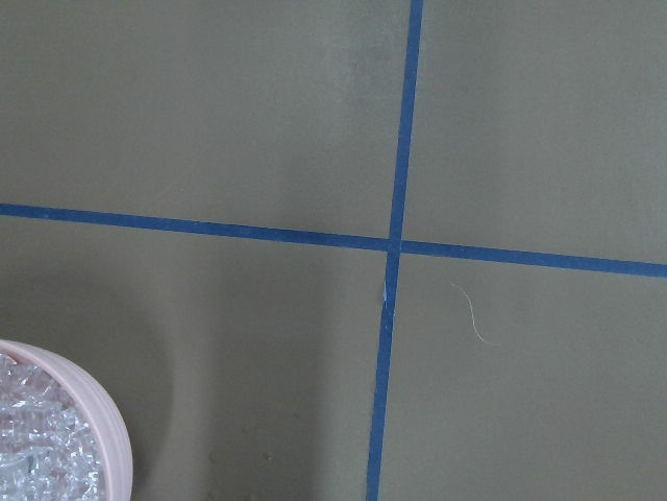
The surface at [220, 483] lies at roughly 37.5cm from the camera.
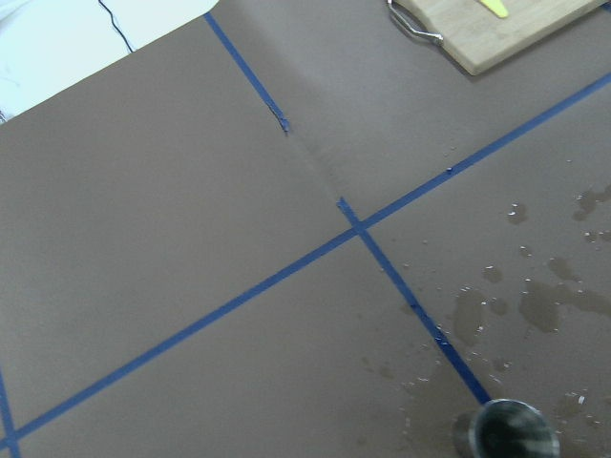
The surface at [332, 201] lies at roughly 47.8cm from the camera.
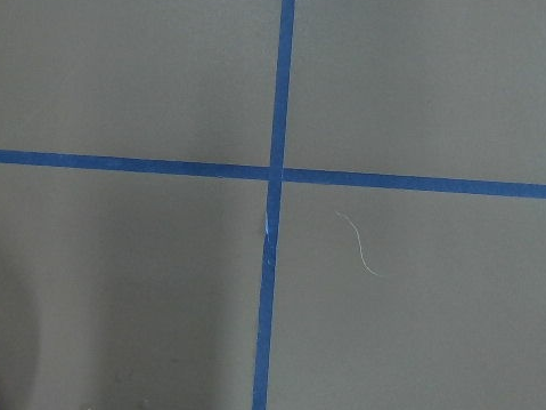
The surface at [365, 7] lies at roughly 39.9cm from the camera.
